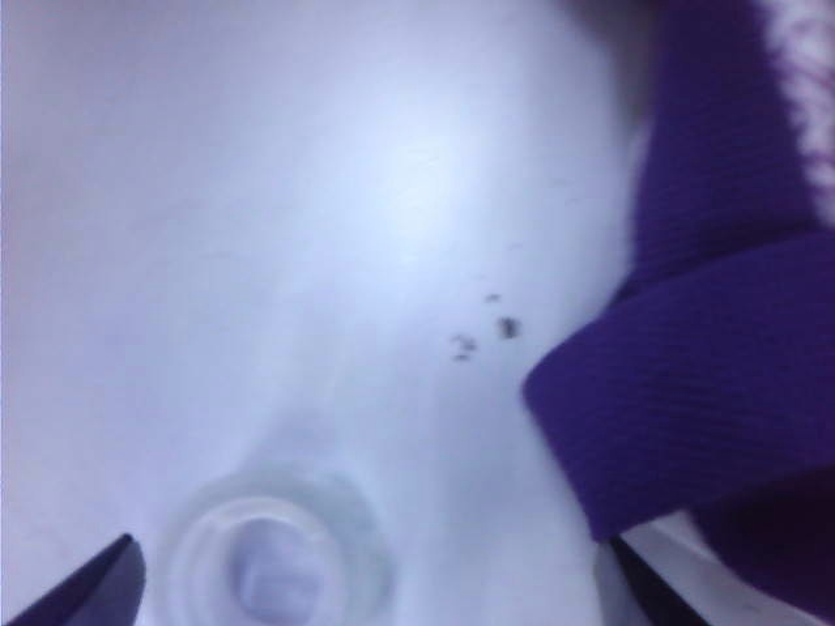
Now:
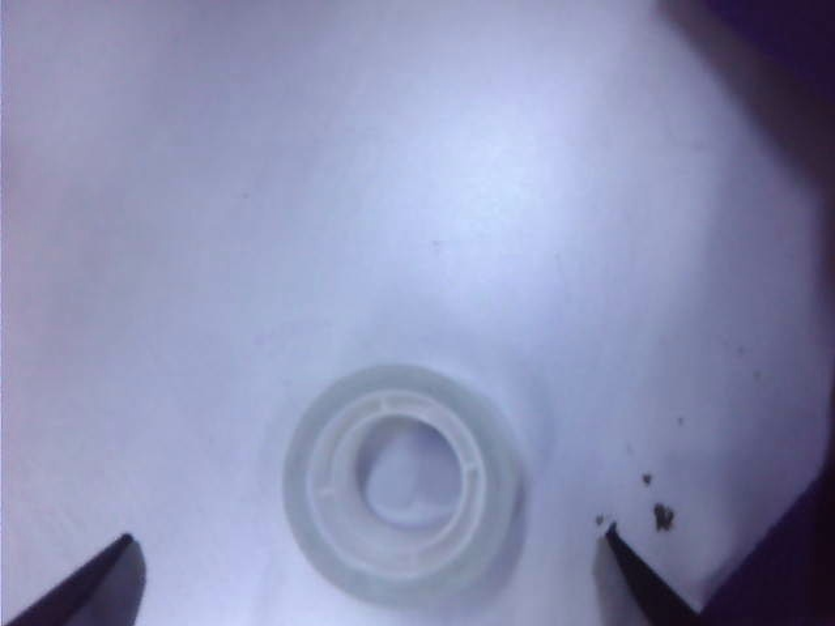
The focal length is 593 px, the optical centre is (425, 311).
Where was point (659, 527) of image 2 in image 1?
[506, 338]
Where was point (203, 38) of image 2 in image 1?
out of view
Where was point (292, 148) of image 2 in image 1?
[155, 50]
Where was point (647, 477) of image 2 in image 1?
[493, 298]
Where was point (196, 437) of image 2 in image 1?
[80, 324]
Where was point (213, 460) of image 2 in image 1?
[99, 344]
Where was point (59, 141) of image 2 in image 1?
out of view
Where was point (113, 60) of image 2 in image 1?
out of view
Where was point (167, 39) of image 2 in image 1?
out of view
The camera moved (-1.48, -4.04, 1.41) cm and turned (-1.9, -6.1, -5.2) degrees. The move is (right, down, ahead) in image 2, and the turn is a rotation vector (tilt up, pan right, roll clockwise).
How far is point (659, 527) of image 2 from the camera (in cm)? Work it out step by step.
In image 1: (506, 338)
Lens distortion: small
Corrected for the turn = (506, 338) rotated by (1.9, 6.1, 5.2) degrees = (569, 329)
Shift in y = 329 - 527 = -198 px
Pixels from centre = 329 - 311 = 18 px
Depth = (focal length * move down - pixels from centre * move ahead) / shift = (593 * (-4.04) - 18 * 1.41) / (-198) = (-2395.72 - 25.38) / (-198) = -2421.1 / (-198) = 12.2 cm
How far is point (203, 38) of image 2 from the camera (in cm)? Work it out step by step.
In image 1: out of view, so can't triangulate
Depth by eye ~ 16.2 cm
